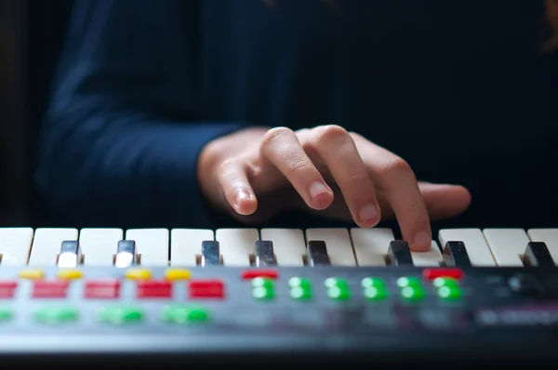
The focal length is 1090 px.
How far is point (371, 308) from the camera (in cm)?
48.4
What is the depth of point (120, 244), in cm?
53.6
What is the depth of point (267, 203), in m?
0.668
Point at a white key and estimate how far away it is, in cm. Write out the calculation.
Pixel: (471, 244)
Opposite edges: (444, 229), (495, 261)
Apparent size = sqrt((495 - 444)^2 + (261 - 229)^2) = 60 px
Physical size ≈ 3.1 cm
Distance = focal length * physical size / apparent size = 1090 * 3.1 / 60 = 56.3 cm
